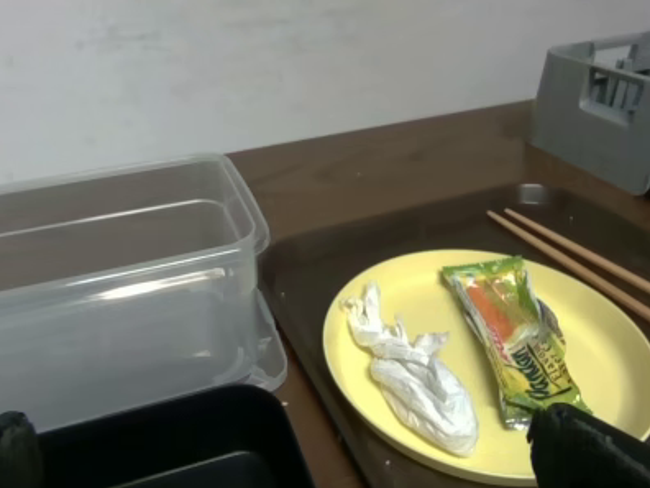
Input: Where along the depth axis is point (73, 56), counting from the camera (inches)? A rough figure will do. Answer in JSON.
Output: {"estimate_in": 20}
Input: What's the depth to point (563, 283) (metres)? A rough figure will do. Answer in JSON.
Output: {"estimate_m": 0.37}
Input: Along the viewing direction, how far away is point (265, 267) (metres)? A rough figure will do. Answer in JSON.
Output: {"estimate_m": 0.41}
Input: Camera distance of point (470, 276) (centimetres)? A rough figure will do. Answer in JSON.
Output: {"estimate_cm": 39}
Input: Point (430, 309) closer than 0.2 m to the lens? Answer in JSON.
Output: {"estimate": false}
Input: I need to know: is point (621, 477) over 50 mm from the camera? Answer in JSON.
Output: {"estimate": true}
